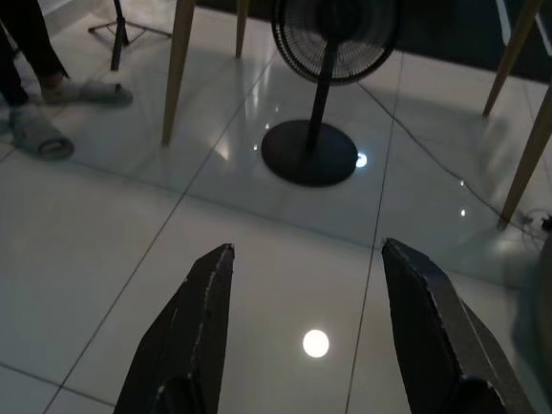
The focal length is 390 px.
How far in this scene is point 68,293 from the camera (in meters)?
0.897

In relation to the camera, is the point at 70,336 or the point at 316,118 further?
the point at 316,118

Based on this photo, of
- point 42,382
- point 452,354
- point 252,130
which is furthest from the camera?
point 252,130

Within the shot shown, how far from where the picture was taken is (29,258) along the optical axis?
3.093ft

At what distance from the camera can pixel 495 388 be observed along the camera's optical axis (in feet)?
0.196

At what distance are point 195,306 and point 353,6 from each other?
1005 mm

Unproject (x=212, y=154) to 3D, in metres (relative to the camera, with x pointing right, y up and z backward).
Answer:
(-0.201, 0.168, -1.250)

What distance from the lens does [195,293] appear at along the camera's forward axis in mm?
82

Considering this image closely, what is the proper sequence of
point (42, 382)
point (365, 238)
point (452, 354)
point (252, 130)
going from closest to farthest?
point (452, 354)
point (42, 382)
point (365, 238)
point (252, 130)

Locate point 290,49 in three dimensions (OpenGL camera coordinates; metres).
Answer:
(0.037, 0.390, -0.968)

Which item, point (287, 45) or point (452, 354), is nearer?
point (452, 354)

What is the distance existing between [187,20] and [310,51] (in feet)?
1.057

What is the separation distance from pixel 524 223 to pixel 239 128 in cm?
94.7

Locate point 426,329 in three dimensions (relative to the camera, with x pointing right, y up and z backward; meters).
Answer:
(0.032, -0.026, -0.083)

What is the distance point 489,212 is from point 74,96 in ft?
4.581

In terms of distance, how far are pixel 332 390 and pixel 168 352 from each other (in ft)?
2.753

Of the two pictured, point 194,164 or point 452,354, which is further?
point 194,164

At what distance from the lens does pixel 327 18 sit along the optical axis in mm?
942

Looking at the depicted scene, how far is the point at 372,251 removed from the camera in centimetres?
104.5

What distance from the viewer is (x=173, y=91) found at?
1.120 m

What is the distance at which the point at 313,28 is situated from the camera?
3.130 ft

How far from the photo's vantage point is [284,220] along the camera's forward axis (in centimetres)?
109.0
